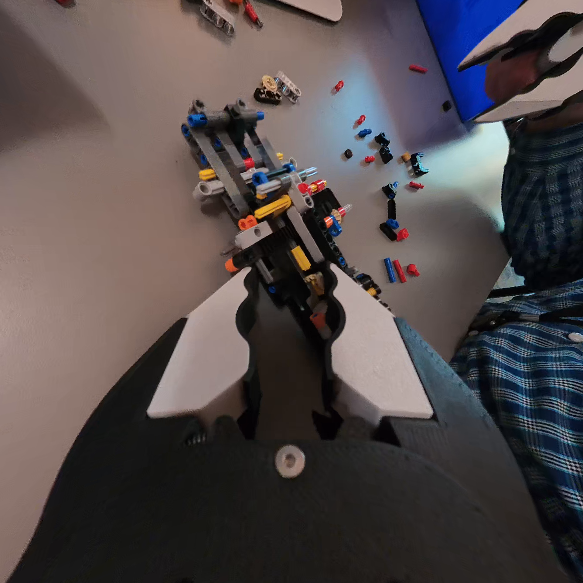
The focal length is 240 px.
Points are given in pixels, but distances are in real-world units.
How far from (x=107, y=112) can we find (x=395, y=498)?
0.192 metres

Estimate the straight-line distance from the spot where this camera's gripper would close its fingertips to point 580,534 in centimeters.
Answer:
26.1

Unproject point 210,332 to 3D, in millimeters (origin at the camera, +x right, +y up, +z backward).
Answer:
(-28, -14, -86)

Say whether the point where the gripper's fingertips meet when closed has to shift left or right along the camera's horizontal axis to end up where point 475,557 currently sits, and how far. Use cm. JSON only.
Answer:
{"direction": "right", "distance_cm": 2.8}

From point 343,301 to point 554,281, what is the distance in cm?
50.6

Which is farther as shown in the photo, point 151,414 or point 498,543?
point 151,414

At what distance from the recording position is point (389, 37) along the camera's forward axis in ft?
1.040

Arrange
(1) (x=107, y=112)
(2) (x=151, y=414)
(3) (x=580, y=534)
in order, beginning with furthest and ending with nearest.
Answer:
(3) (x=580, y=534), (1) (x=107, y=112), (2) (x=151, y=414)

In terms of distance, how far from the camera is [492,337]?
271mm

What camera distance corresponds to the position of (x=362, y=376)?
0.232 ft

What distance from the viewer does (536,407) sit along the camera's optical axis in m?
0.205

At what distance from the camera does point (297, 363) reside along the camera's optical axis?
0.539 ft

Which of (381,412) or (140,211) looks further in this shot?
(140,211)

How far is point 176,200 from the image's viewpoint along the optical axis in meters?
0.139

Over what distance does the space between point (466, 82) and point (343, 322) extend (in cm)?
51.4

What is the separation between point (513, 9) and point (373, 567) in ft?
1.857

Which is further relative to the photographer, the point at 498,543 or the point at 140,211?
the point at 140,211

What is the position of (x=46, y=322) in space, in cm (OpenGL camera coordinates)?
(-10.2, -1.3, -10.2)

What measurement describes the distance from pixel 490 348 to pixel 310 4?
0.383 meters

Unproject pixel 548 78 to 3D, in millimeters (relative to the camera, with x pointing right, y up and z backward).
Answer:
(201, 166, -191)

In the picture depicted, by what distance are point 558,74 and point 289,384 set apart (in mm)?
317

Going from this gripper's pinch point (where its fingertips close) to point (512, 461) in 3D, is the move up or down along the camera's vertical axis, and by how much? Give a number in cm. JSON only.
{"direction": "down", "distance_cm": 5.2}

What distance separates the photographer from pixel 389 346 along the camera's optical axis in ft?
0.264

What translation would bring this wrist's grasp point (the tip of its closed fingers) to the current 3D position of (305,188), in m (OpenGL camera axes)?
(0.008, 0.045, 0.009)

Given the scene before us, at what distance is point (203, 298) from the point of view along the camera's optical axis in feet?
0.452

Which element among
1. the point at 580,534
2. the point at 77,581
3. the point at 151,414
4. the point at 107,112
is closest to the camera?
the point at 77,581

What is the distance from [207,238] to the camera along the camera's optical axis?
145mm
